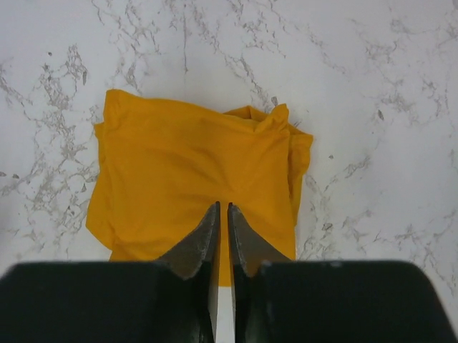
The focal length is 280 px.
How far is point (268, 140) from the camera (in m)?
0.298
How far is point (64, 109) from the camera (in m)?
0.360
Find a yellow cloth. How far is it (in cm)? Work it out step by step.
Pixel: (174, 157)
Edges: (97, 181), (299, 199)
Size in the image = √((299 - 97)² + (199 - 181)²) = 203 px
True size ≈ 23.1 cm
Distance from the camera = focal length × true size / size in the image = 280 × 23.1 / 203 = 31.9 cm
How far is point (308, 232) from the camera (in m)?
0.320
